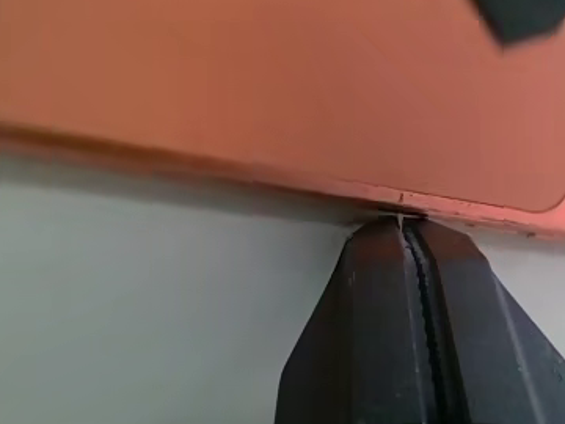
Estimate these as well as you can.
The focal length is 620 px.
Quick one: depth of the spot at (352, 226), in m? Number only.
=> 0.098
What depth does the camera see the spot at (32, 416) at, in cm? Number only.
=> 8.7
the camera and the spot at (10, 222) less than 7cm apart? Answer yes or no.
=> no
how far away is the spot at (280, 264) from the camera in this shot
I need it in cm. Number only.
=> 9.6
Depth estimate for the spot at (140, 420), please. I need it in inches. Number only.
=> 3.6
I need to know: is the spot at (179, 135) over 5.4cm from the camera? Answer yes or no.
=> yes
